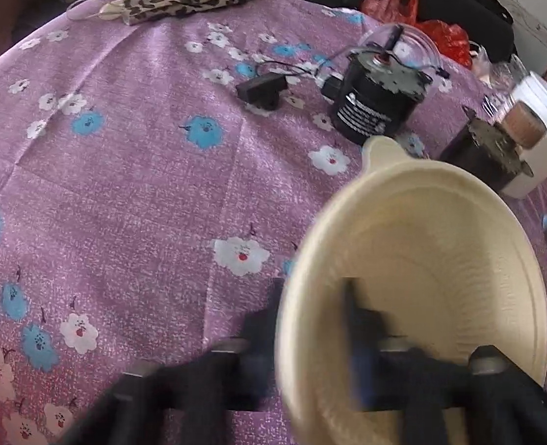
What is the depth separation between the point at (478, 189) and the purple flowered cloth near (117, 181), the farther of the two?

3.4 cm

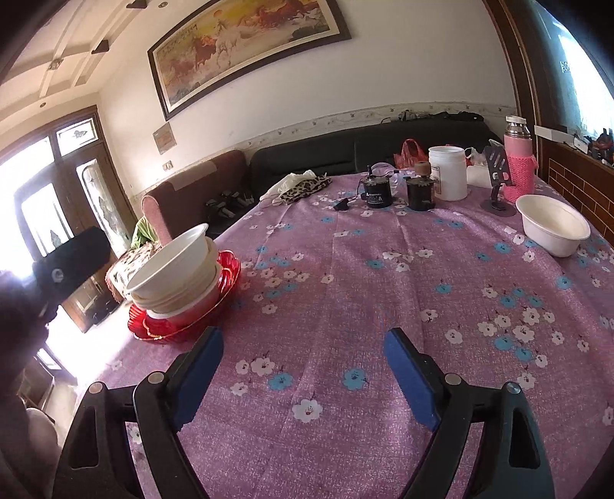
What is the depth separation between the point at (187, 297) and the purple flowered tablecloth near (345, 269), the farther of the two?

7.0 cm

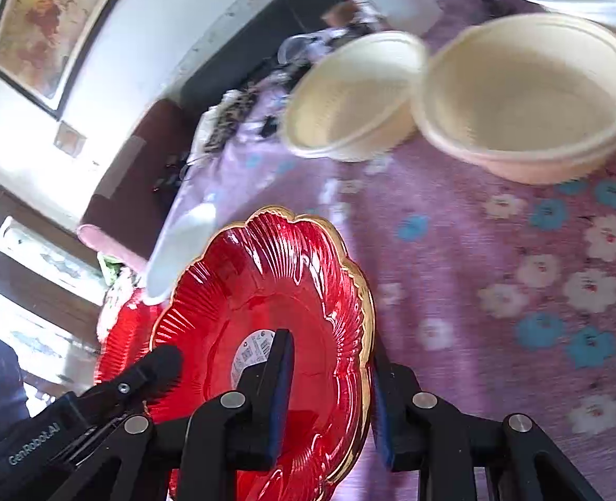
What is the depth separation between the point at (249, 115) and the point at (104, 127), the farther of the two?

131.9 cm

